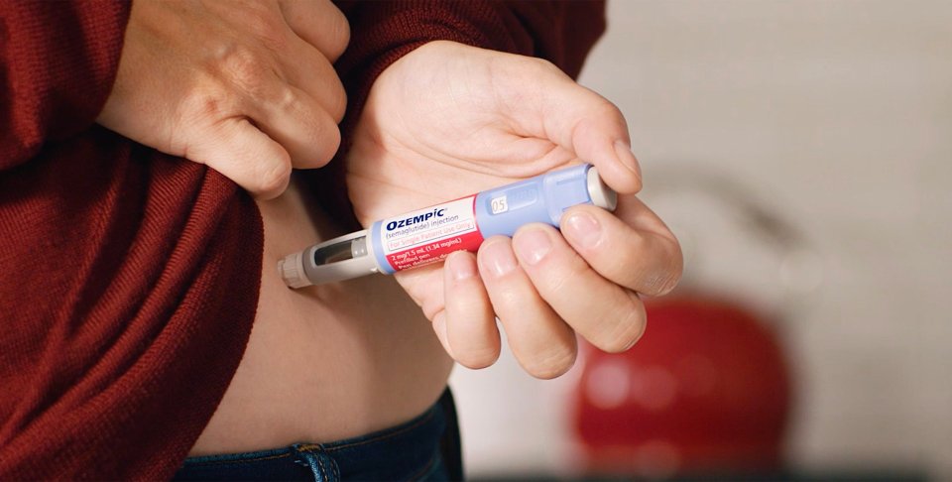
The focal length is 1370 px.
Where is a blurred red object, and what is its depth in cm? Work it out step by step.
Pixel: (685, 394)
Edges: (574, 425), (786, 366)
Size in pixels = sqrt((786 - 574)^2 + (425 - 366)^2) = 220 px
Actual size ≈ 20.5 cm
Depth = focal length * actual size / size in pixels = 1370 * 20.5 / 220 = 127.7 cm
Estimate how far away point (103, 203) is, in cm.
47.6
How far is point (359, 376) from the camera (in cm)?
56.1
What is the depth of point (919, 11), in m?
1.661
